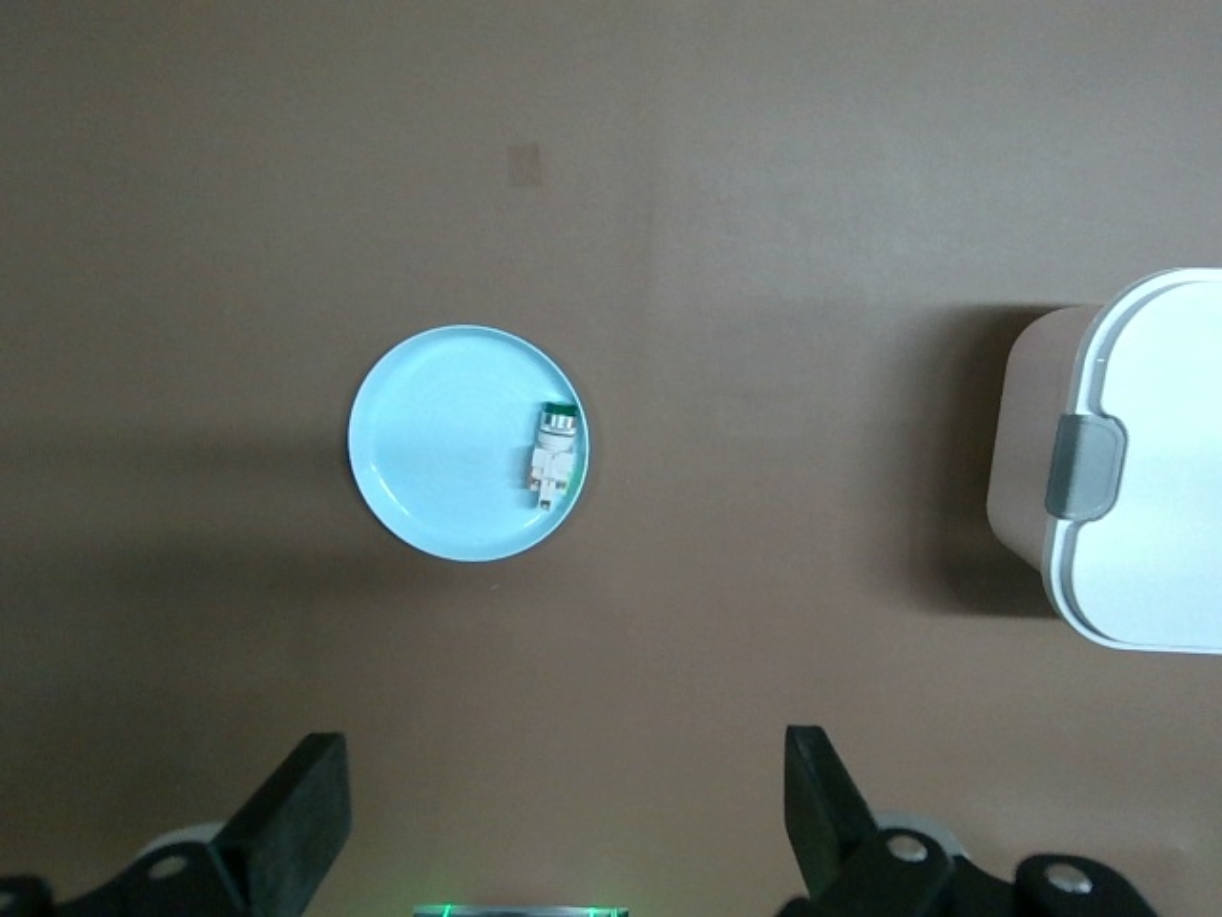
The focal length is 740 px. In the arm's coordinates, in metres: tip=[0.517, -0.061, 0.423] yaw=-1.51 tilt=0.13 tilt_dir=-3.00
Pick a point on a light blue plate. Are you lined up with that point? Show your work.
Light blue plate: at (443, 425)
Where the gripper would land: (598, 429)
Gap right in the picture ≈ -0.121 m
Gap up in the picture ≈ 0.006 m
Picture right, in the arm's axes = (cos(yaw), sin(yaw)) = (cos(-1.51), sin(-1.51)) = (0.061, -0.998)
Picture up, in the arm's axes = (-sin(yaw), cos(yaw)) = (0.998, 0.061)
Move = gap right × picture right + gap up × picture up = -0.121 × (0.061, -0.998) + 0.006 × (0.998, 0.061) = (-0.001, 0.121) m
New position = tip + move = (0.517, -0.061) + (-0.001, 0.121) = (0.516, 0.060) m
Length of the move = √((-0.001)² + 0.121²) = 0.121 m
Lined up (within 0.02 m)? 0.121 ≥ 0.02, so no
